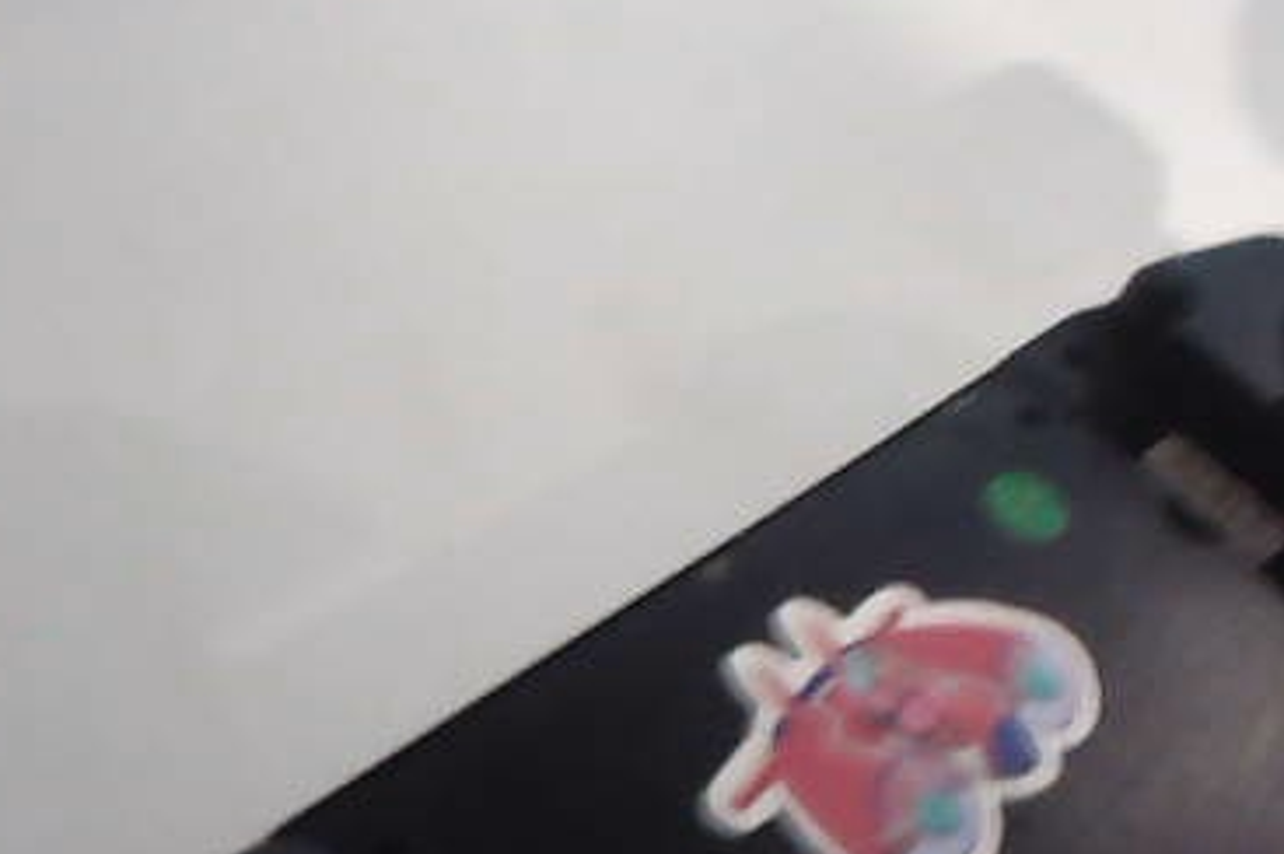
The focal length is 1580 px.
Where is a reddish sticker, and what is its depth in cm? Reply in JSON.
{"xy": [904, 715], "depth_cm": 16.8}
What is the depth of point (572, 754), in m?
0.153
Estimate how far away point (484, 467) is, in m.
0.203
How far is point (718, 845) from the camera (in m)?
0.152
